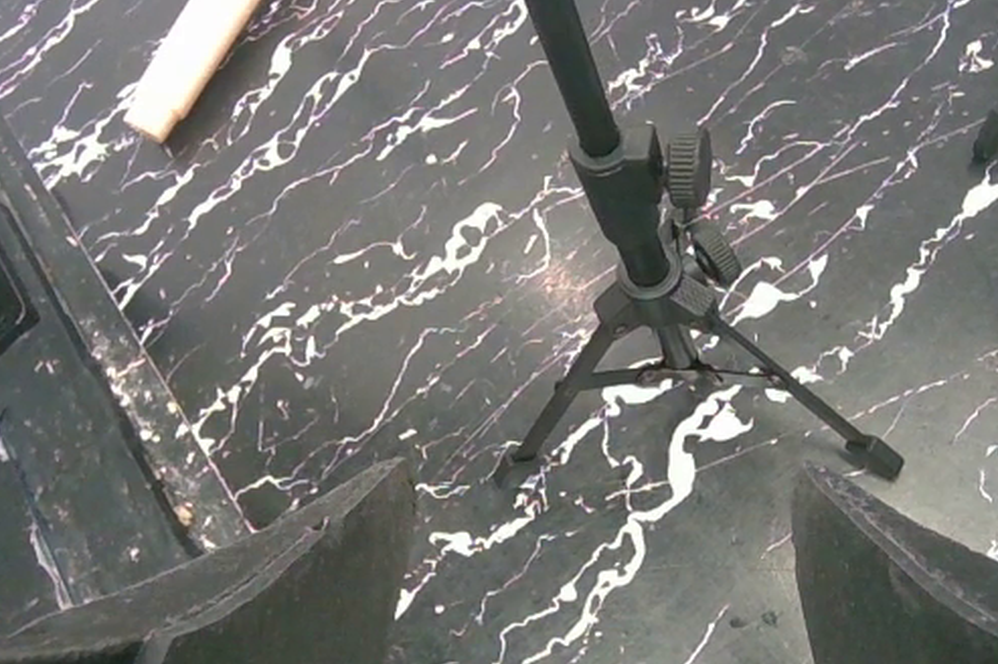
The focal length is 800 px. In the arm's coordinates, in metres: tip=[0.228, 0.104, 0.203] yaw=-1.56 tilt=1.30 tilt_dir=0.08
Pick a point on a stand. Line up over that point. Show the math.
Stand: at (679, 258)
Spot straight below the gripper: (725, 616)
Offset right in the image ≈ 0.004 m
Offset up in the image ≈ 0.102 m
Image right, in the arm's axes = (cos(yaw), sin(yaw)) = (cos(-1.56), sin(-1.56)) = (0.011, -1.000)
Image up, in the arm's axes = (-sin(yaw), cos(yaw)) = (1.000, 0.011)
Move = offset right × image right + offset up × image up = 0.004 × (0.011, -1.000) + 0.102 × (1.000, 0.011) = (0.102, -0.003) m
Goal = tip + move = (0.228, 0.104) + (0.102, -0.003) = (0.330, 0.101) m
Distance to move = √(0.102² + (-0.003)²) = 0.102 m
Already lined up (within 0.02 m)? 0.102 ≥ 0.02, so no
